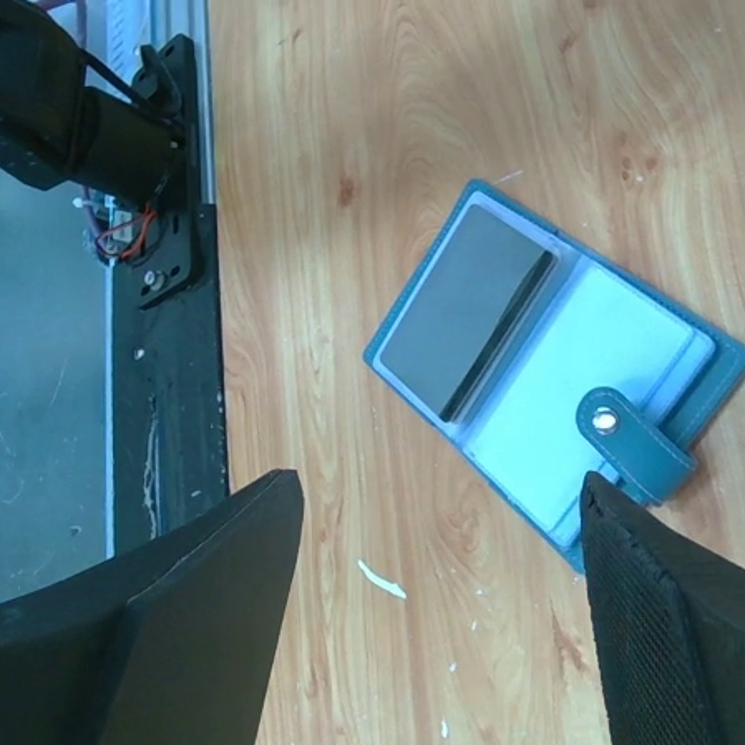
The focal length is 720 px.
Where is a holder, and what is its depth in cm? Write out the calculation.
Location: (545, 357)
Opposite edges: (486, 477), (618, 268)
Size in pixels = sqrt((618 - 486)^2 + (477 - 268)^2) = 247 px
Actual size ≈ 10.0 cm
Distance = focal length * actual size / size in pixels = 720 * 10.0 / 247 = 29.1 cm
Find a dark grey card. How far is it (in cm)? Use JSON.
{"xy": [462, 307], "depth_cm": 31.7}
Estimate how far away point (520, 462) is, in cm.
29.0
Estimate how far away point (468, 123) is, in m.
0.349
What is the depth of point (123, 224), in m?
0.488
